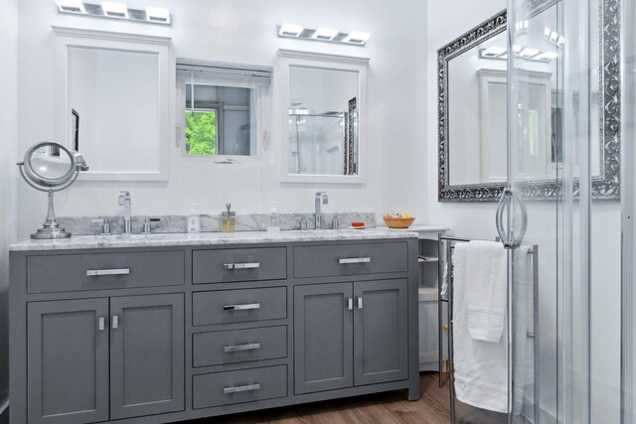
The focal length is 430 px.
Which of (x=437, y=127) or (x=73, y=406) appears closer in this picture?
(x=73, y=406)

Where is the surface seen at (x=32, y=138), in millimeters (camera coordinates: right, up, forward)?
(-1448, 373, 2160)

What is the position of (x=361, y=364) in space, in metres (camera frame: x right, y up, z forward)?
(0.21, -0.76, 2.11)

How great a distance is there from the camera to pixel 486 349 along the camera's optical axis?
175 cm

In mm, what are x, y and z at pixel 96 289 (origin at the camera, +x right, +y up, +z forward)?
(-914, -321, 1763)

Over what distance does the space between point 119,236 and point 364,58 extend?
5.84 ft

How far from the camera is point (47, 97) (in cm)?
219

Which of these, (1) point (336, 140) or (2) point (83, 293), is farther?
(1) point (336, 140)

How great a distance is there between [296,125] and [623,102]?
6.22 ft

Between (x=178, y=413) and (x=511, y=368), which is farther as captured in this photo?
(x=178, y=413)

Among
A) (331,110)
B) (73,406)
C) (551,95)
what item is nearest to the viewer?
(551,95)

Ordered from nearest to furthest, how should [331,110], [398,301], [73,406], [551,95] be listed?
[551,95], [73,406], [398,301], [331,110]

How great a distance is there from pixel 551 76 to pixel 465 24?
5.17 ft

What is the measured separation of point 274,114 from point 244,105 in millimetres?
182

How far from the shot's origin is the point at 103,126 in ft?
7.44

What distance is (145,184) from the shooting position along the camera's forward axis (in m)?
2.32

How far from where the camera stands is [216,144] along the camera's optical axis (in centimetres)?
245

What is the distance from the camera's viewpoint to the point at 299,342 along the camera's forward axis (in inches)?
79.4

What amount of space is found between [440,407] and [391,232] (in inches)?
35.9

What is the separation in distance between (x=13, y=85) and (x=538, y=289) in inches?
95.7

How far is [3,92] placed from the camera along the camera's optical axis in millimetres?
1954

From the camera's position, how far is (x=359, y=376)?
2111 millimetres

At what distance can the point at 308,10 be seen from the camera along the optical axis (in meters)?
2.63
